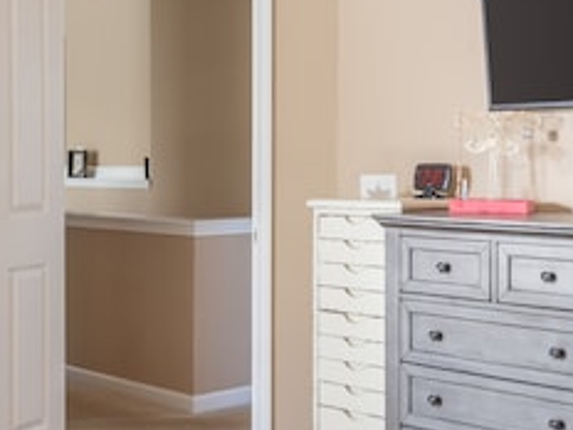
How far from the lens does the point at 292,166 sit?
13.9ft

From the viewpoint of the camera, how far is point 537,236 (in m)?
3.00

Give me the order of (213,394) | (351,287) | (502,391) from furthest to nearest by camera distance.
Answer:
(213,394) → (351,287) → (502,391)

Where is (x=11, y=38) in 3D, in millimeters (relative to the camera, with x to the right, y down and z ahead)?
(-1011, -648, 3943)

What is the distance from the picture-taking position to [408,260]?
10.9 feet

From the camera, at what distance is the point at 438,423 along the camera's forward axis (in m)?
3.25

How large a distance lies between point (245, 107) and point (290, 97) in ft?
5.71

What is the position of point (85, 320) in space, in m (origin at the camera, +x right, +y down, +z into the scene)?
(-1.15, 0.59, 6.17)

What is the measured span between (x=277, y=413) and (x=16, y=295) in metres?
1.11

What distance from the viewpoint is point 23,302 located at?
160 inches

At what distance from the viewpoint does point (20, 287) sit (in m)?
4.04

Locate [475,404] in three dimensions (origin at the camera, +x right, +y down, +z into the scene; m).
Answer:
(0.54, 0.54, 3.16)

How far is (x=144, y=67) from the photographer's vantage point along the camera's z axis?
6.61m

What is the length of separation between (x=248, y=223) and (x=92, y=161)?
1.80 metres

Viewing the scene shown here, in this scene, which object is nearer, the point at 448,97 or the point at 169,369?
the point at 448,97

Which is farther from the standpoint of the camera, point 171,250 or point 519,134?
point 171,250

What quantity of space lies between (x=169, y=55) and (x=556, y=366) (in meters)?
3.97

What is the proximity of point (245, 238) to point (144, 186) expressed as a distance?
1188 mm

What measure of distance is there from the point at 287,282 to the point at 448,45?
1.12 m

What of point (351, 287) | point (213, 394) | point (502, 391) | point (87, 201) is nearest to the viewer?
point (502, 391)

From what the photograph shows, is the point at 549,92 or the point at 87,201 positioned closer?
the point at 549,92

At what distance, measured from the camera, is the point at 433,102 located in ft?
12.8

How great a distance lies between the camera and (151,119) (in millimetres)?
6557
